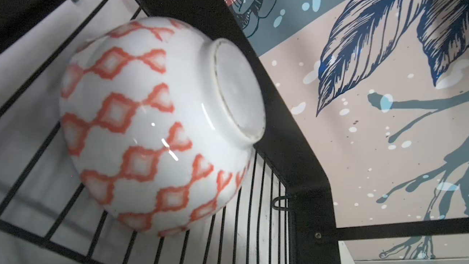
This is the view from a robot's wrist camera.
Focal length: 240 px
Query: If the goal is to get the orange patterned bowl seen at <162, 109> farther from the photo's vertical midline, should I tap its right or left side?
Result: right
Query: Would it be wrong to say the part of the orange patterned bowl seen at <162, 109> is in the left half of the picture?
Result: no
